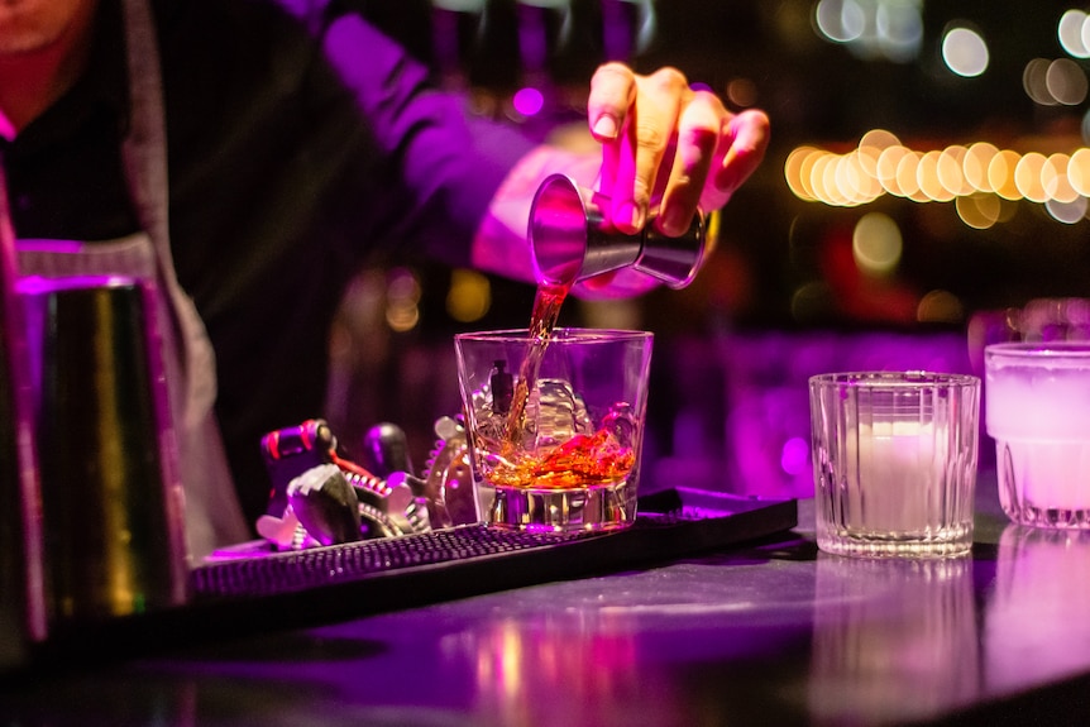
> Length of the metal jigger? I need it in millimeters.
Around 91 millimetres, longest side.
> closer one? the cocktail shaker at (104,450) / the metal jigger
Going with the cocktail shaker.
> Set the gripper width for the metal jigger: how wide is it? I need it in millimeters.
39 millimetres
> Please report the distance between the lens and the bar mat at (407,577). I need it in millimeters.
854 millimetres, roughly.
